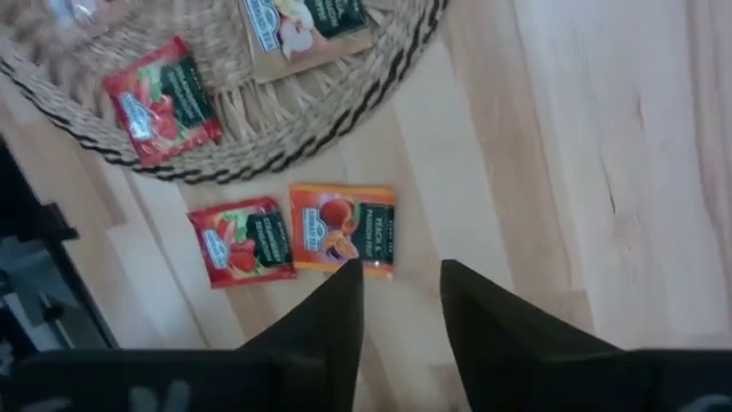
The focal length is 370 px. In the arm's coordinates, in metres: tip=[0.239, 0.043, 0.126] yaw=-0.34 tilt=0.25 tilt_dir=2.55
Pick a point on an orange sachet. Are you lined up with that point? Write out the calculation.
Orange sachet: at (341, 230)
Spot straight below the gripper: (435, 175)
Error right in the picture ≈ -0.062 m
Error up in the picture ≈ -0.042 m
Picture right, in the arm's axes = (cos(yaw), sin(yaw)) = (cos(-0.34), sin(-0.34)) = (0.943, -0.333)
Picture up, in the arm's axes = (-sin(yaw), cos(yaw)) = (0.333, 0.943)
Move = error right · picture right + error up · picture up = -0.062 · (0.943, -0.333) + (-0.042) · (0.333, 0.943) = (-0.072, -0.019) m
Target = tip + move = (0.239, 0.043) + (-0.072, -0.019) = (0.167, 0.024) m
Distance to move = √((-0.072)² + (-0.019)²) = 0.074 m
Lined up (within 0.02 m)? 0.074 ≥ 0.02, so no
